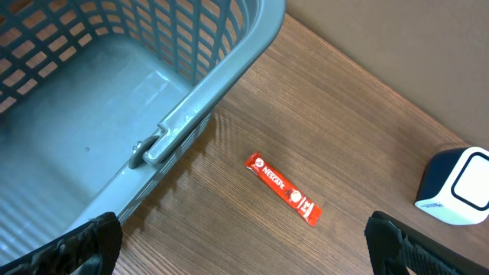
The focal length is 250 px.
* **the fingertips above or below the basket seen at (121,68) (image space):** below
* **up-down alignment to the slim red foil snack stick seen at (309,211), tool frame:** down by 22.3 cm
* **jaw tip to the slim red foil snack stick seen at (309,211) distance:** 35.3 cm
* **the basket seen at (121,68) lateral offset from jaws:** left by 20.4 cm
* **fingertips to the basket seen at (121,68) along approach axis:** 34.2 cm
